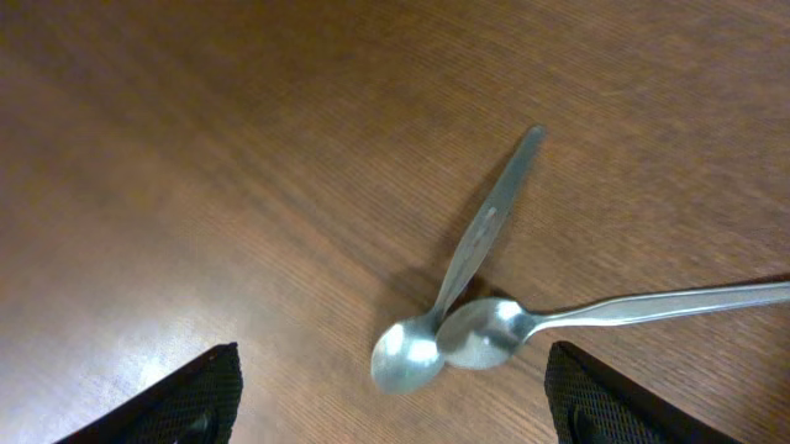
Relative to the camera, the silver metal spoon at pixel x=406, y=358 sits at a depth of 0.177 meters.
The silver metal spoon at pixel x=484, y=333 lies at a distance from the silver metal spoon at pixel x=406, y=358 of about 0.037 meters.
